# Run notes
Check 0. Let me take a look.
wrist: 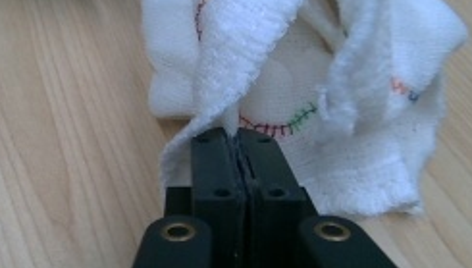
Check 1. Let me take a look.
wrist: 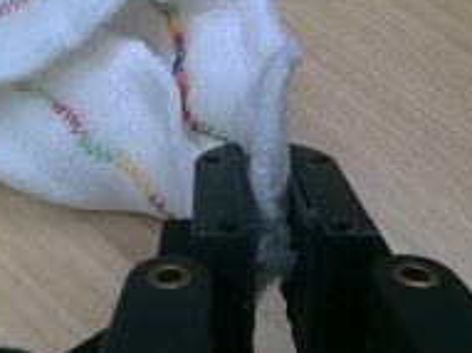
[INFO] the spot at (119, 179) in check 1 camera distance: 0.115 m.
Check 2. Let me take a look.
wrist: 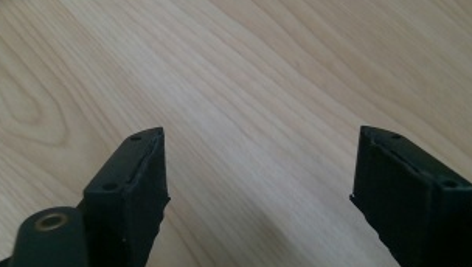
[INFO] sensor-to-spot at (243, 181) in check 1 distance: 0.092 m.
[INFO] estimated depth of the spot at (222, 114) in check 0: 0.100 m.
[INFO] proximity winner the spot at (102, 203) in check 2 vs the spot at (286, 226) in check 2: The spot at (102, 203) in check 2.
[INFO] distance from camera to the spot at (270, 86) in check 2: 0.159 m.
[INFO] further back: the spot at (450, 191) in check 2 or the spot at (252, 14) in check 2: The spot at (252, 14) in check 2.
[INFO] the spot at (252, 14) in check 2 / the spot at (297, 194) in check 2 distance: 0.096 m.
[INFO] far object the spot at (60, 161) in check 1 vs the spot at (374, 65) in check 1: The spot at (374, 65) in check 1.
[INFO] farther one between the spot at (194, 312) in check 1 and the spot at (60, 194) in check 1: The spot at (60, 194) in check 1.
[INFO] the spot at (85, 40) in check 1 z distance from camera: 0.116 m.
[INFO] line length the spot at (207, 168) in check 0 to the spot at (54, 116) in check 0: 0.073 m.
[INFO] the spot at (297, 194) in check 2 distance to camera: 0.140 m.
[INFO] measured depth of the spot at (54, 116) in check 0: 0.133 m.
